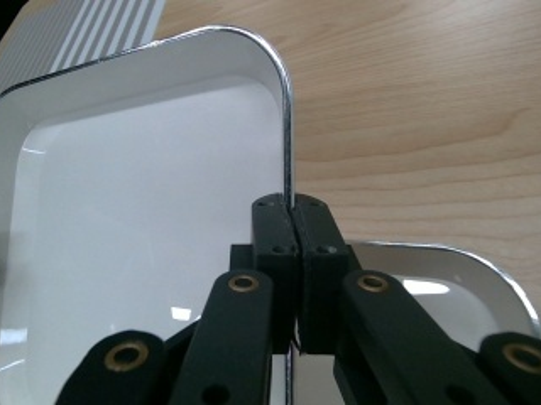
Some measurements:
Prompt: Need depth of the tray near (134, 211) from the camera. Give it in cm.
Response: 16.2cm

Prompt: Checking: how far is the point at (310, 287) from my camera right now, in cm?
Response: 7.5cm

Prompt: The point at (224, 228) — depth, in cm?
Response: 13.9cm

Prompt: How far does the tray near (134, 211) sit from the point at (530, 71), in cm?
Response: 20.3cm

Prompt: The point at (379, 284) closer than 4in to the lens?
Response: Yes

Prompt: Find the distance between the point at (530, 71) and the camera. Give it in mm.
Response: 186mm

